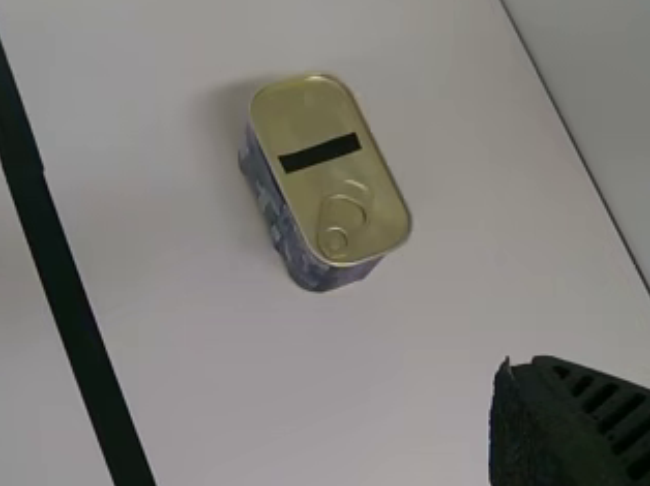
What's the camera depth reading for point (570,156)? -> 50.3 cm
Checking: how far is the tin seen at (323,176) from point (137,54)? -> 13.3 cm
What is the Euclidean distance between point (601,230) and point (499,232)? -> 6.6 cm
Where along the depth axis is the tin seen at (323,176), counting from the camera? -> 39.9 cm
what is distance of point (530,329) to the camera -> 44.9 cm
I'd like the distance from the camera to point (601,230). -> 48.8 cm
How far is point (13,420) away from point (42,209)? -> 10.6 cm
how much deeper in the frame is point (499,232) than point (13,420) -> 11.2 cm
